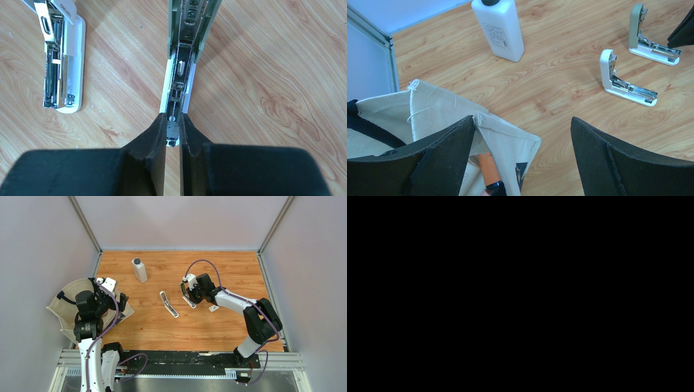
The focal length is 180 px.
The separation between the fingertips and the orange tube @ (x=488, y=165) measures 21.7 cm.
